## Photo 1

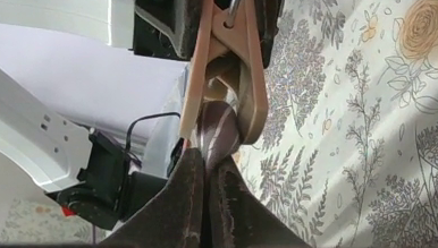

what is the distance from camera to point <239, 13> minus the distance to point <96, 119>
-29.5 in
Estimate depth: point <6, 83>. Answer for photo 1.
17.7 in
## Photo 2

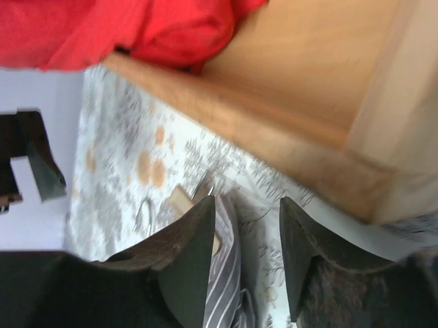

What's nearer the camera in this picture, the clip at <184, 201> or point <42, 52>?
the clip at <184, 201>
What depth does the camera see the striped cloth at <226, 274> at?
7.2 in
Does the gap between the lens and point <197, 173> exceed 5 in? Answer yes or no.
yes
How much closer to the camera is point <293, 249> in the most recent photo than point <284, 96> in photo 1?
12.4 in
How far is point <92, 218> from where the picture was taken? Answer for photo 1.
21.7 in
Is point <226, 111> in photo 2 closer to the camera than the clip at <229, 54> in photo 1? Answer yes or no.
yes
